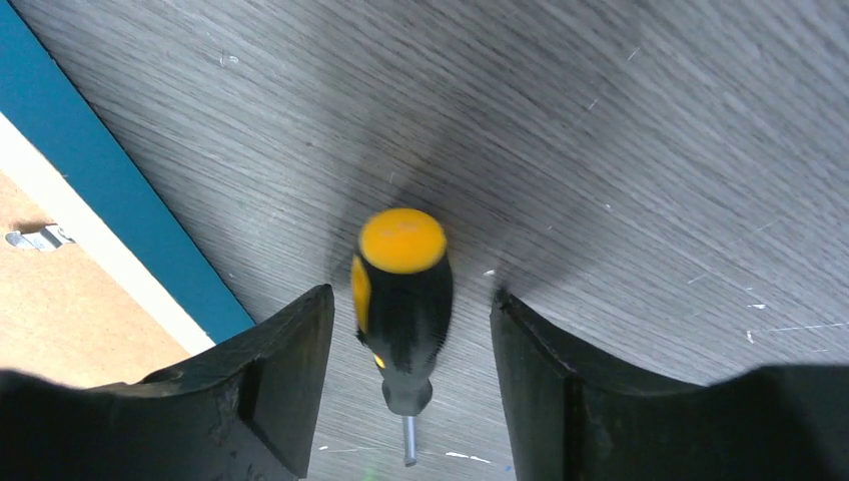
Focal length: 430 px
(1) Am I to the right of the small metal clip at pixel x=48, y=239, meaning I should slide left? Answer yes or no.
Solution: Yes.
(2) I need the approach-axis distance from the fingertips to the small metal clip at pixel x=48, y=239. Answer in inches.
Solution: Around 0.3 inches.
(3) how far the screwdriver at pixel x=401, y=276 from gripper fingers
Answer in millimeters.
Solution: Around 41 millimeters.
